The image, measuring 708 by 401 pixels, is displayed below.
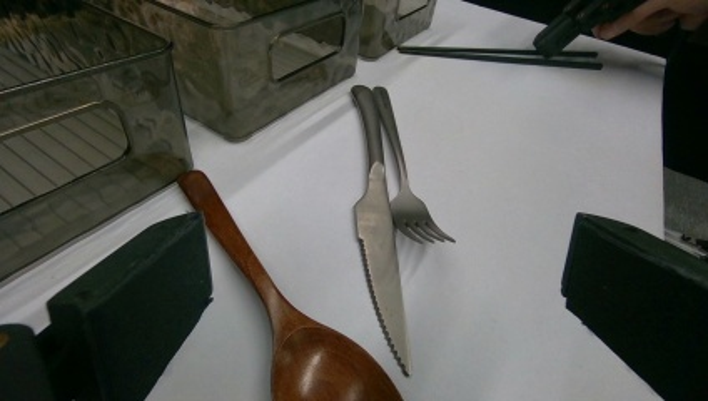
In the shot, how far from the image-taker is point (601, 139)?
309 mm

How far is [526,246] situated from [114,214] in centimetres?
22.9

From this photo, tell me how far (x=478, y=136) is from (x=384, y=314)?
0.591 ft

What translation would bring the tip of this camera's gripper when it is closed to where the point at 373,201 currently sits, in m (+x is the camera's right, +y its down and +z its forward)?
(0.002, -0.007, 0.105)

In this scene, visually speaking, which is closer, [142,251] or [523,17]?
[142,251]

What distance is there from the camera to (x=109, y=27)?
0.195 meters

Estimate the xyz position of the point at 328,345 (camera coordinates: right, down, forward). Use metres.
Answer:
(-0.010, 0.057, 0.144)

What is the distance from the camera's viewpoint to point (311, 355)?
0.457 feet

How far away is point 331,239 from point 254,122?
0.346 ft

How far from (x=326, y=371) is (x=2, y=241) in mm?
144

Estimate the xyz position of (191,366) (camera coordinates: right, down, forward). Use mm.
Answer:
(-65, 66, 143)

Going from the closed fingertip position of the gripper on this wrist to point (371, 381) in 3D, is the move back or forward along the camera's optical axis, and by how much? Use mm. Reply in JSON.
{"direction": "forward", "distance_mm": 22}

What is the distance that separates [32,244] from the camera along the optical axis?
160mm

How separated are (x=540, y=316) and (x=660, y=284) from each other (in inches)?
5.08

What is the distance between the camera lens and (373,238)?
7.81 inches

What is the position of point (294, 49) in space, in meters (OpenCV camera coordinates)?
(-0.058, -0.148, 0.353)

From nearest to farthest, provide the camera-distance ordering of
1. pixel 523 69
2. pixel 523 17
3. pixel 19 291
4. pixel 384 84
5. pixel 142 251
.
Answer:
pixel 142 251, pixel 19 291, pixel 384 84, pixel 523 69, pixel 523 17

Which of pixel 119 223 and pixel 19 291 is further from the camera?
pixel 119 223

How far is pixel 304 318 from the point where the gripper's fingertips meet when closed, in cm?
6.4

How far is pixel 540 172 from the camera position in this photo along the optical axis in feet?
0.872

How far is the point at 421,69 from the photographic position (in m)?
0.361

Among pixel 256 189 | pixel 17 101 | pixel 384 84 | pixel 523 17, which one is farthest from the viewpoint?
pixel 523 17

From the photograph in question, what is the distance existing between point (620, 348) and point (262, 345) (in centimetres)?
12.7

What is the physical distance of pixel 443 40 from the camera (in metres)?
0.420

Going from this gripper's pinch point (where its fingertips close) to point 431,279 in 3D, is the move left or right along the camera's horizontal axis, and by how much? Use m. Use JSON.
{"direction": "right", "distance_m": 0.031}

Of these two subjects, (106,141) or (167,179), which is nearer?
(167,179)

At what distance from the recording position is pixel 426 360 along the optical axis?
0.517ft
